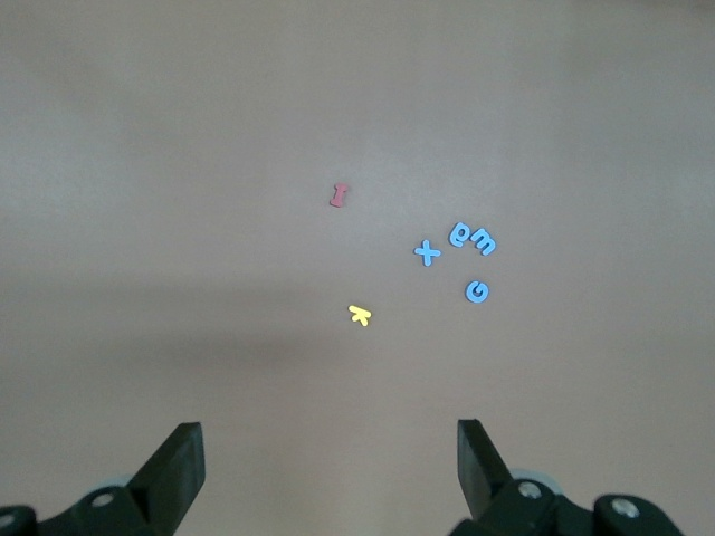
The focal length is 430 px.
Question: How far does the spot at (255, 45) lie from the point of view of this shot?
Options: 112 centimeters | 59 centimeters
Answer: 59 centimeters

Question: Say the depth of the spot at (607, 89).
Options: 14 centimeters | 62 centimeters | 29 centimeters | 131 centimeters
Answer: 62 centimeters

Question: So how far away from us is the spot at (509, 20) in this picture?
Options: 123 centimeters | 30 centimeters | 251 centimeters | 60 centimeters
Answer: 60 centimeters

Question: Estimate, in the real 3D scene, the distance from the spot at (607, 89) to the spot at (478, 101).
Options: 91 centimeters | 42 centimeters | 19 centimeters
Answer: 19 centimeters

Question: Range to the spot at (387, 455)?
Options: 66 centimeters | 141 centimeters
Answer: 66 centimeters

